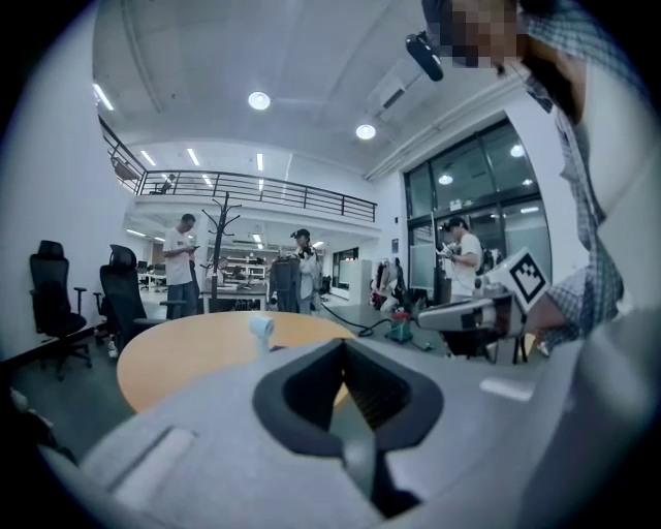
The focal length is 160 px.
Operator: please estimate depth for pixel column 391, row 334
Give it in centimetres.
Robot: approximately 213.5 centimetres
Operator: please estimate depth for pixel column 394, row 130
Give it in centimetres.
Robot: approximately 329.5 centimetres
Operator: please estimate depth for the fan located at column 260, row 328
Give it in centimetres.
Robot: approximately 36.1 centimetres
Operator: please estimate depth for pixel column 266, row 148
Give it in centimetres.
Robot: approximately 351.8 centimetres
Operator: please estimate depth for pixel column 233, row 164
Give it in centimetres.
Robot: approximately 418.6 centimetres
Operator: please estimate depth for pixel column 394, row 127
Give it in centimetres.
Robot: approximately 319.1 centimetres
